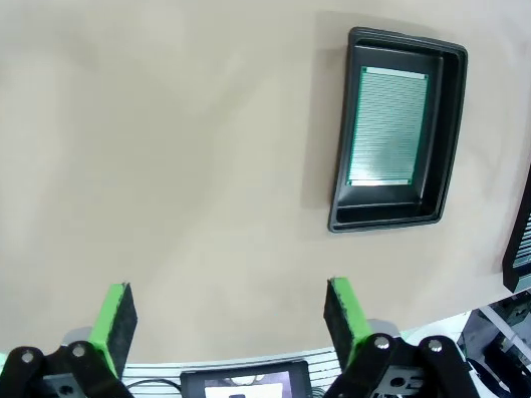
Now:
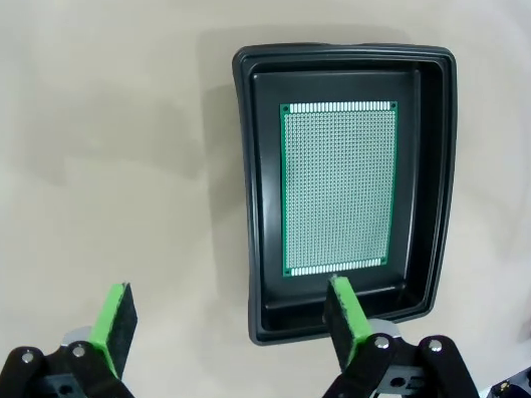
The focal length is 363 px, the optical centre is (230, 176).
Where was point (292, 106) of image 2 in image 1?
[368, 68]
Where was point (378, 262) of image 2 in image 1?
[406, 182]
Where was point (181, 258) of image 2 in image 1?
[281, 166]
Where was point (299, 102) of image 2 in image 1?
[372, 66]
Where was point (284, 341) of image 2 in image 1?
[349, 230]
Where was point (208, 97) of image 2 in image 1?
[318, 54]
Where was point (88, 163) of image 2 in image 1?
[226, 88]
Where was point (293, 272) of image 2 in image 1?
[355, 182]
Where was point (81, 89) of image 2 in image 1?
[230, 33]
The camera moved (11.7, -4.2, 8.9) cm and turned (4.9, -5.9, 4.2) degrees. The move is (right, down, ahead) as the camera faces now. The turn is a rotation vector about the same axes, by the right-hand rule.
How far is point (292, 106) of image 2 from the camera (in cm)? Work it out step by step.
Match in image 1: (368, 68)
Lens distortion: too large to triangulate
Estimated depth: about 22.0 cm
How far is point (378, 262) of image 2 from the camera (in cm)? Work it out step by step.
Match in image 1: (406, 182)
Lens distortion: too large to triangulate
Estimated depth: about 25.1 cm
